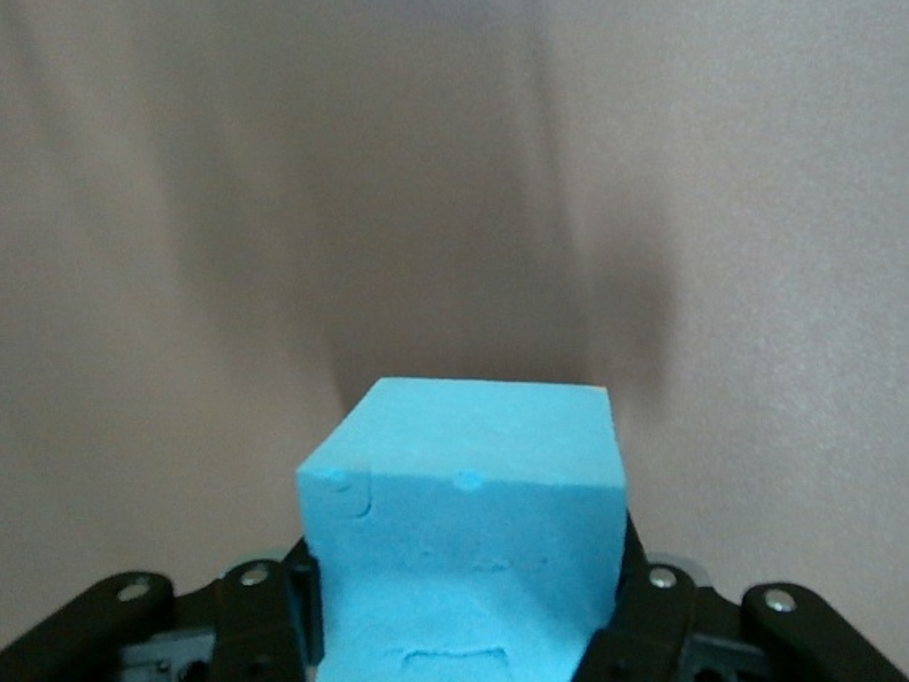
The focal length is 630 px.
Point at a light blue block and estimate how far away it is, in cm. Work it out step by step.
Pixel: (463, 503)
Edge pixels: (305, 530), (624, 530)
Apparent span = 624 - 305 = 319 px
Physical span ≈ 6.0 cm
Distance from the camera = focal length · physical span / apparent span = 630 · 6.0 / 319 = 11.8 cm
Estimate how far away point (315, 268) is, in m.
0.186
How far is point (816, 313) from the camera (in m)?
0.163
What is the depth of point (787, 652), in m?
0.095
